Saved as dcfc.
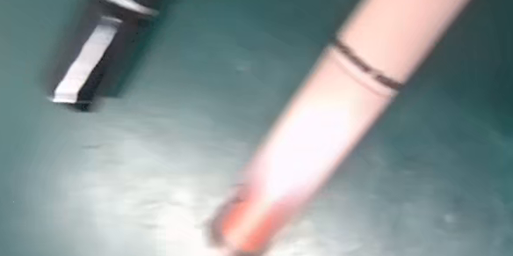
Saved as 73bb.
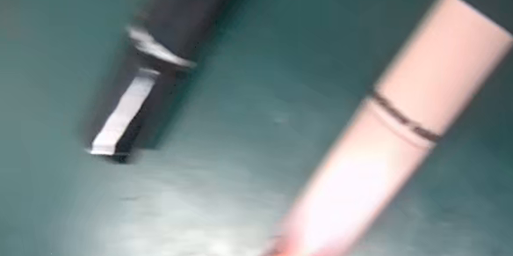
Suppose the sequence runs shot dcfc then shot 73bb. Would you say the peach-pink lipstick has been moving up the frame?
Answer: no
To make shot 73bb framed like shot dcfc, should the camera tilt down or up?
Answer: down
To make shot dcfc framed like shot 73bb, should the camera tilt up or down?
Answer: up
